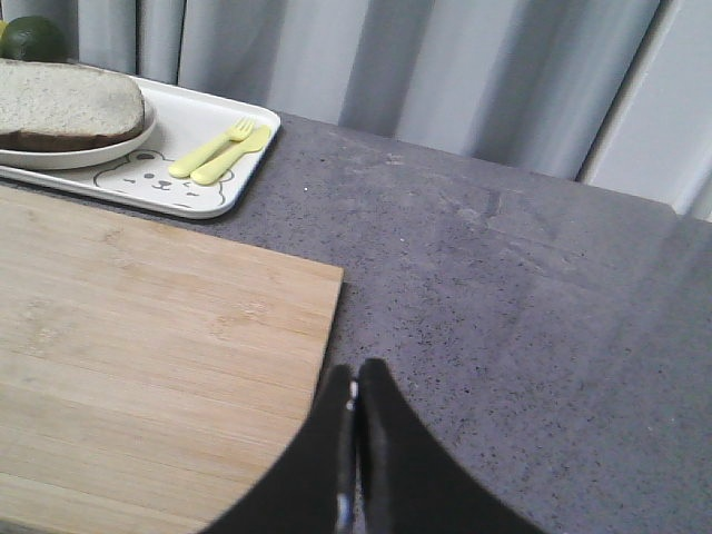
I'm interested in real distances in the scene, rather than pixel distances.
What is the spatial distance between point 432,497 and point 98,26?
782 mm

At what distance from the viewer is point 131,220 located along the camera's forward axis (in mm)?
425

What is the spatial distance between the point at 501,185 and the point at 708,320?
0.26 metres

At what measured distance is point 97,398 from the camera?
0.955ft

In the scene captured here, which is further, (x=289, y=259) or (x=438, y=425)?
(x=289, y=259)

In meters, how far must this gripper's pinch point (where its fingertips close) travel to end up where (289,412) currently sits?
0.20

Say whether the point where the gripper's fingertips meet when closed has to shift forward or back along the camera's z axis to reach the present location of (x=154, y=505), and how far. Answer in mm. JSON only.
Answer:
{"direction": "forward", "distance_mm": 135}

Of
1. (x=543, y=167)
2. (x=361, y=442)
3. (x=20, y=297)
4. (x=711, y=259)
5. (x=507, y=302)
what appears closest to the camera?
(x=361, y=442)

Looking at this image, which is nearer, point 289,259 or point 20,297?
point 20,297

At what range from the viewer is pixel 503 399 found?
37.1 cm

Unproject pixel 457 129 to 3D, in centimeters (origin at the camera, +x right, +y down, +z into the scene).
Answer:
(13.7, -16.3, 71.7)

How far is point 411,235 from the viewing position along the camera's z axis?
523 millimetres

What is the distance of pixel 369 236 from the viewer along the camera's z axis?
0.51 m

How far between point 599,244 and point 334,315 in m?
0.34

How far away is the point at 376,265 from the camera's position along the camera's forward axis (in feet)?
1.55

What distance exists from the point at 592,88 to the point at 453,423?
19.33 inches

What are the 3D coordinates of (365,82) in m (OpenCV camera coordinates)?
(0.017, -0.221, 0.707)

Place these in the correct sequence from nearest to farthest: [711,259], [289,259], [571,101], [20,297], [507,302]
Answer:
[20,297] → [289,259] → [507,302] → [711,259] → [571,101]

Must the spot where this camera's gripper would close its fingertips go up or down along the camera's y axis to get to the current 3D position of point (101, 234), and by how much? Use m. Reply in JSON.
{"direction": "up", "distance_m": 0.047}

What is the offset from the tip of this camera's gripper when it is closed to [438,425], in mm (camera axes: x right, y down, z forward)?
(51, 74, 225)

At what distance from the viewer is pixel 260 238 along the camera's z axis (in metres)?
0.47

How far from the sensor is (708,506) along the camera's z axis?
33.1cm

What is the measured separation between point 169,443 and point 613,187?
0.64 meters

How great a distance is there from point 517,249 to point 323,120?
339 mm

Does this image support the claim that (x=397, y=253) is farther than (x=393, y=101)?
No

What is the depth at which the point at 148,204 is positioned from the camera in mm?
459

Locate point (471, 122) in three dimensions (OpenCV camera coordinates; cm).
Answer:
(15.3, -17.0, 71.0)
